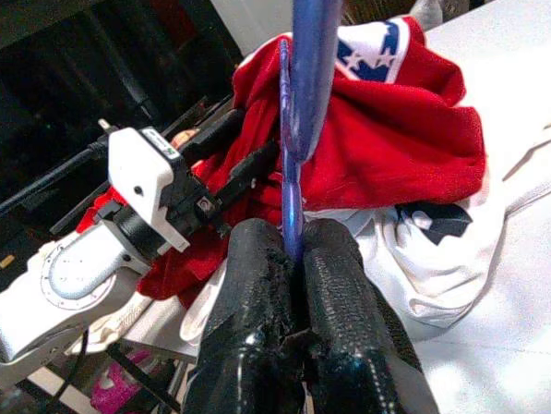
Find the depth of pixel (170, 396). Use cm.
Depth: 101.6 centimeters.

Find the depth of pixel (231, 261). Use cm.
Depth: 7.6 centimeters.

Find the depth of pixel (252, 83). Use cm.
Depth: 25.2 centimeters.

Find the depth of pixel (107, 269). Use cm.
Depth: 25.7 centimeters.

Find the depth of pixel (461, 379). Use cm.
Depth: 19.0 centimeters.

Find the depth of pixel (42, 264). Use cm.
Depth: 25.5 centimeters.

